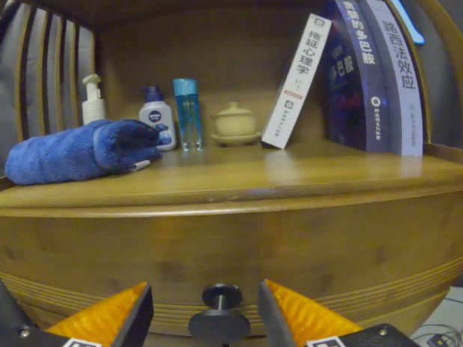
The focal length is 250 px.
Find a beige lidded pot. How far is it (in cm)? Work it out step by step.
Pixel: (235, 123)
Opposite edges: (213, 124), (256, 124)
Size in the image = 256 - 213 = 43 px
Real size: about 6.9 cm
Distance = focal length * real size / size in the image = 250 * 6.9 / 43 = 40.1 cm
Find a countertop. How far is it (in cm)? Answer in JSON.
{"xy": [293, 173], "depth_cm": 17.0}
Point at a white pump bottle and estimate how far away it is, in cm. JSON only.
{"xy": [92, 100], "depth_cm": 37.5}
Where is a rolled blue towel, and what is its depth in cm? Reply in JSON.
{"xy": [82, 151], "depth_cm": 20.6}
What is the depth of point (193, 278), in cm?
15.7
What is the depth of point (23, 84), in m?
0.243
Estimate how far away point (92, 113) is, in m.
0.383
